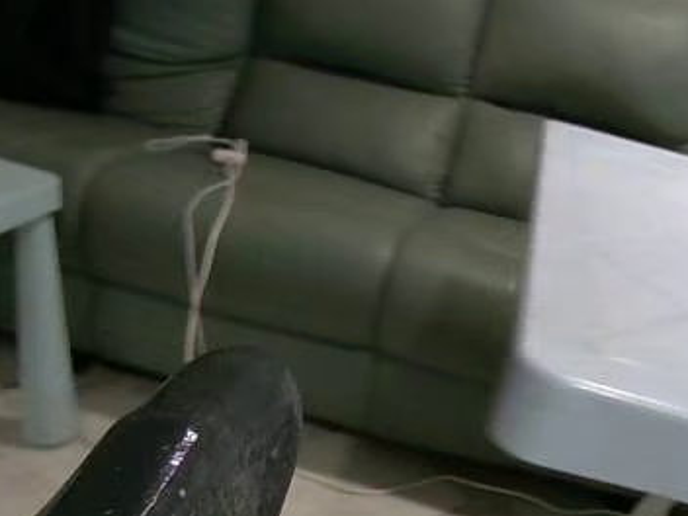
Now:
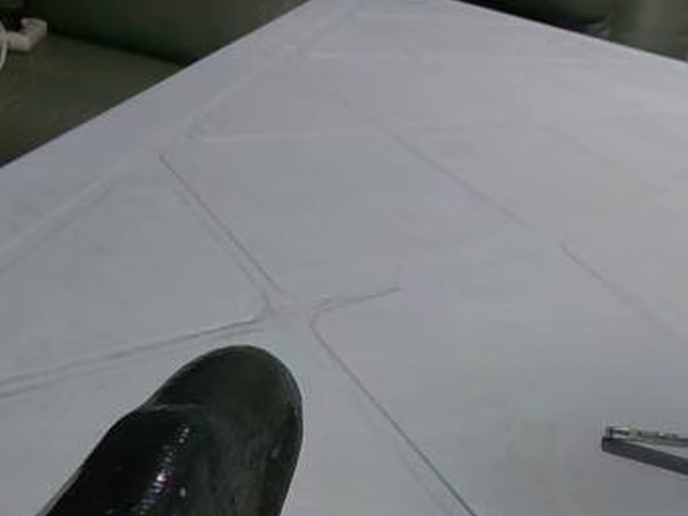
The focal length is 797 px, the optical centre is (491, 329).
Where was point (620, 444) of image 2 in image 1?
out of view
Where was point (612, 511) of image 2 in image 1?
out of view
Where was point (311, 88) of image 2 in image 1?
[598, 209]
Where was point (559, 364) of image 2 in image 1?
out of view
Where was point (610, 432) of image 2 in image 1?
out of view
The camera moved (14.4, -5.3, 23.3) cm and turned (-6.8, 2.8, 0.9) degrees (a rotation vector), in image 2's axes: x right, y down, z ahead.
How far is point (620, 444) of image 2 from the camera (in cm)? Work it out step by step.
Match in image 1: out of view, so can't triangulate
Depth ≈ 20.1 cm
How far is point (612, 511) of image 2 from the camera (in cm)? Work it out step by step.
Match in image 1: out of view, so can't triangulate
Depth ≈ 17.8 cm
